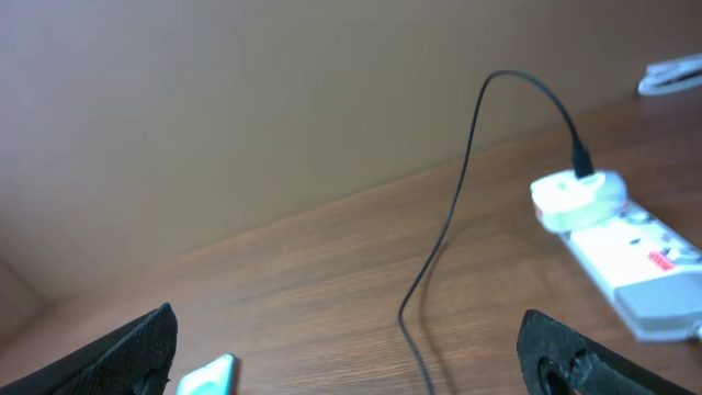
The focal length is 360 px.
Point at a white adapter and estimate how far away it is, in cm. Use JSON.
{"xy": [576, 202], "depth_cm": 30.2}
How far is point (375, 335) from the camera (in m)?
0.341
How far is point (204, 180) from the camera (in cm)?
68.5
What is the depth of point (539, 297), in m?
0.299
